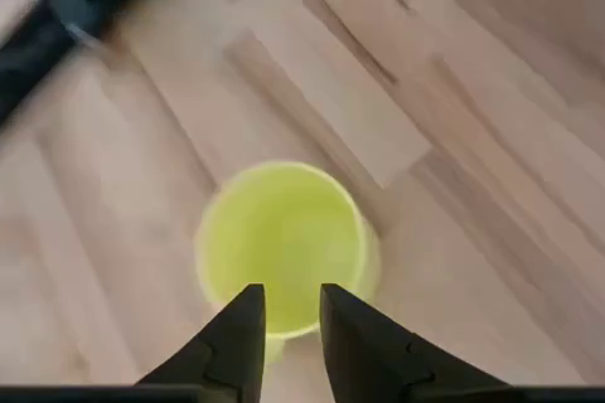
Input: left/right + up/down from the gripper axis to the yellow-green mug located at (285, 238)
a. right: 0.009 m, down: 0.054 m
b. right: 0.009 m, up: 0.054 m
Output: a
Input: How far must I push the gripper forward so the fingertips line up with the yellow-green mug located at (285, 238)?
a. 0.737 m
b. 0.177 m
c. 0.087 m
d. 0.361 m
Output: b
